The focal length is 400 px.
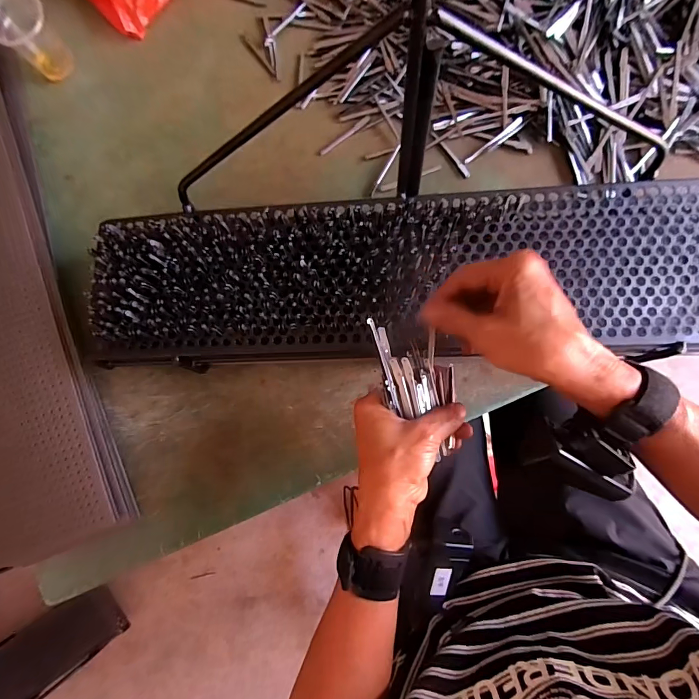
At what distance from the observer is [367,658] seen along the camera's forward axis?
26.5cm

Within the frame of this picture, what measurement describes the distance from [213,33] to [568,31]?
39.7 cm

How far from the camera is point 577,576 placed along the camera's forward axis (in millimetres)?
349

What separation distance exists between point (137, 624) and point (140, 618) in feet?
0.046

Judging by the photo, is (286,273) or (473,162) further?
(473,162)

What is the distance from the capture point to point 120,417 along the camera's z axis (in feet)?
1.430

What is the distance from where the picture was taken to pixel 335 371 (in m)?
0.427

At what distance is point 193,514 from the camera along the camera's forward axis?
0.401 meters

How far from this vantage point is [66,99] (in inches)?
20.70

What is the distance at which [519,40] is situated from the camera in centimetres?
42.7

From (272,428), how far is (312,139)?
334 mm

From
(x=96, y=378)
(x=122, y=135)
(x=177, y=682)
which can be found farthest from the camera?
(x=177, y=682)

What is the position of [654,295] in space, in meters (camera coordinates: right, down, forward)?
(0.256, -0.043, 0.350)

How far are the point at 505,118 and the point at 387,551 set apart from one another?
44.4 centimetres

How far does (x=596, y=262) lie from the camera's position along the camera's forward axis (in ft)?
1.169

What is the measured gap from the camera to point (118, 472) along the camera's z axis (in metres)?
0.412

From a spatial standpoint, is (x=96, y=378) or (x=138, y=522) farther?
(x=96, y=378)

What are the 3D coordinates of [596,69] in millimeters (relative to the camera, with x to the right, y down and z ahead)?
(243, -275, 425)

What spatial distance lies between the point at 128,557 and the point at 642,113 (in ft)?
2.296

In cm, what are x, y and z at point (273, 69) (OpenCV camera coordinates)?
(-9.2, -33.0, 49.7)

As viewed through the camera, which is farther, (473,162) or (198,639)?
(198,639)

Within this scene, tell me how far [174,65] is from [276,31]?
134 mm

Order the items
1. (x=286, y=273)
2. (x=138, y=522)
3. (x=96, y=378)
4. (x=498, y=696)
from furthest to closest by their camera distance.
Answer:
(x=96, y=378) → (x=138, y=522) → (x=286, y=273) → (x=498, y=696)
